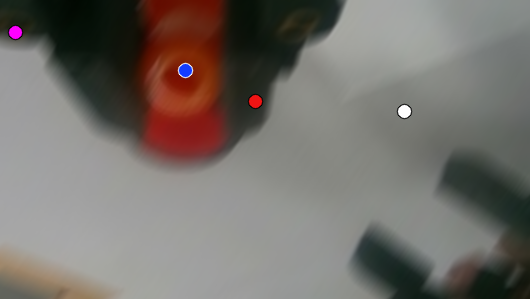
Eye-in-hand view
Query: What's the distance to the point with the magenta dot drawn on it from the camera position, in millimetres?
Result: roughly 68 mm
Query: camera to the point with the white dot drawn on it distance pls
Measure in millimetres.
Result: roughly 283 mm
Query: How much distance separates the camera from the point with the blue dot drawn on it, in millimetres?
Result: roughly 94 mm
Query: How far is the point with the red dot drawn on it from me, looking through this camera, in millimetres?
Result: roughly 89 mm
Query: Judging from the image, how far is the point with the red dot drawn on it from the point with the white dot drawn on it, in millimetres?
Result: roughly 212 mm
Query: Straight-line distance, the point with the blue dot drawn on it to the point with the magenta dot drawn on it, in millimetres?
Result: roughly 34 mm
